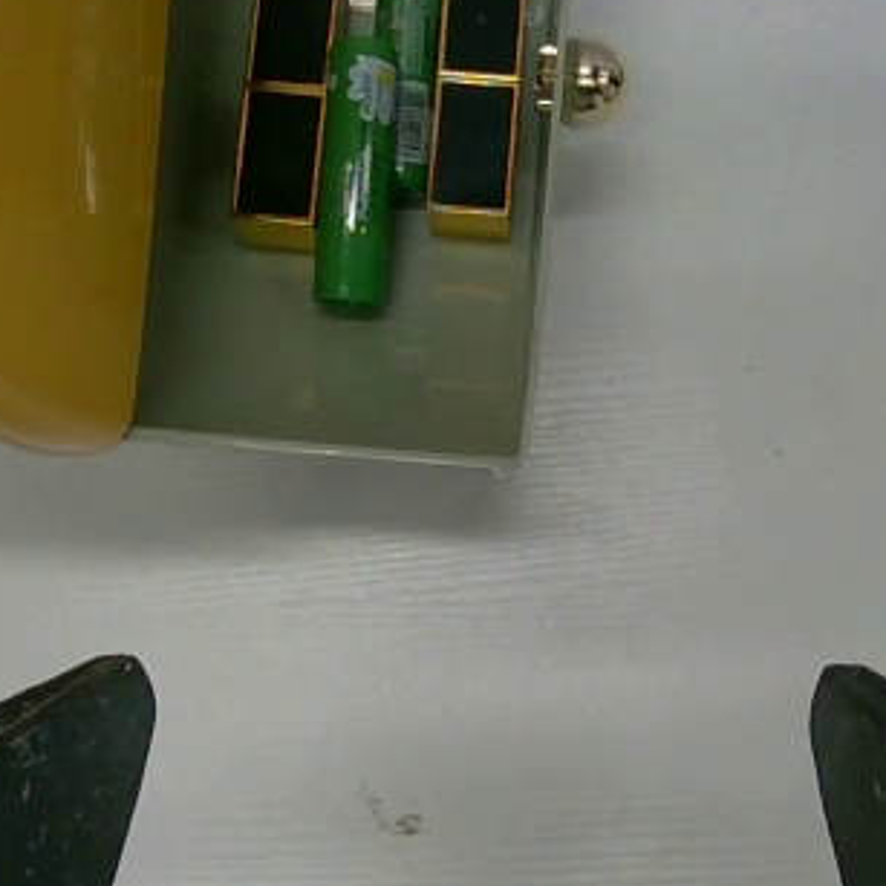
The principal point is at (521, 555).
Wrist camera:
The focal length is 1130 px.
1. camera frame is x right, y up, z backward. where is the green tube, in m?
(-0.038, 0.112, -0.290)
